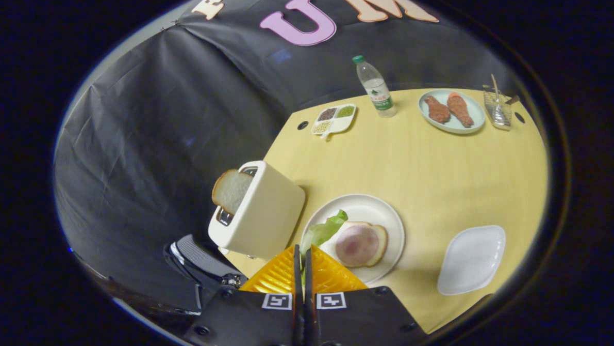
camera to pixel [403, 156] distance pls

351 mm from the camera.

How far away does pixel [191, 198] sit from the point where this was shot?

Roughly 705 mm from the viewpoint.

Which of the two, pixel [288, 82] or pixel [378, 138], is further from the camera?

Looks like pixel [288, 82].

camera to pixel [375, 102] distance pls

About 423 mm.

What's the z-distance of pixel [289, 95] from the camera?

The camera is 832 mm from pixel [289, 95].

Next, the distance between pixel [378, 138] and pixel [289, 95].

It comes to 624 mm.

